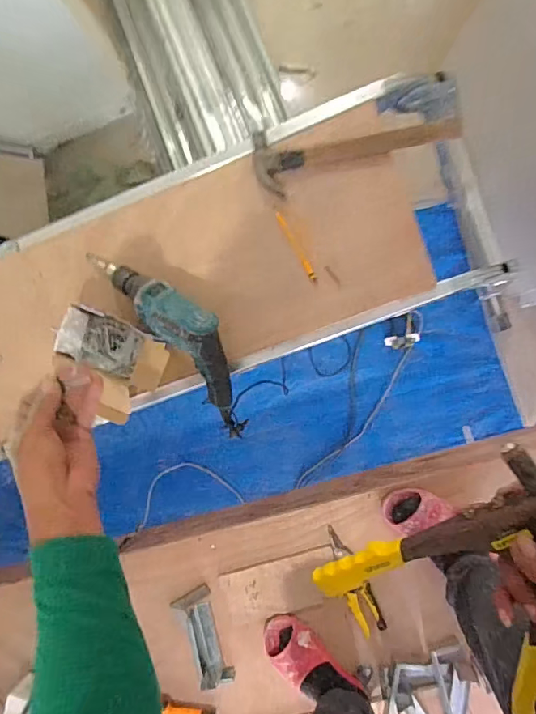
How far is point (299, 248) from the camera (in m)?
0.774
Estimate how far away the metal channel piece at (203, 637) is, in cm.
111.4
